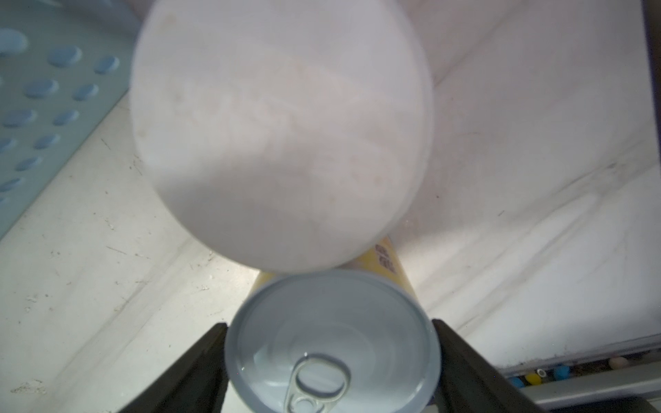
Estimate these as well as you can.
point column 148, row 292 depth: 15.1cm
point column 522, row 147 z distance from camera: 11.9cm
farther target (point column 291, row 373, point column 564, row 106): point column 564, row 106
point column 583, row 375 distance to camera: 16.2cm
